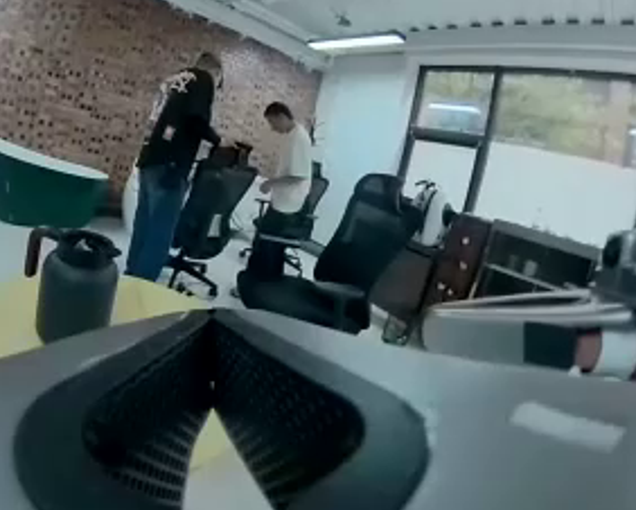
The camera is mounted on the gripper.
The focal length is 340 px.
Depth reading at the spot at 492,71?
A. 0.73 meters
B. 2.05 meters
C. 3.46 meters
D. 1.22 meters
C
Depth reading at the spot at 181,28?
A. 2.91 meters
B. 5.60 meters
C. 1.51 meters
A
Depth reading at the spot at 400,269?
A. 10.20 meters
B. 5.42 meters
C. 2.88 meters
C
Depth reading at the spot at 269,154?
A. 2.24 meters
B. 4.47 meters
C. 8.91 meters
B
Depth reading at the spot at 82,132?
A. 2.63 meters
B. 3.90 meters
A
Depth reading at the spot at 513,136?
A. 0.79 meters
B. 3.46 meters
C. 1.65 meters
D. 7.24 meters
B
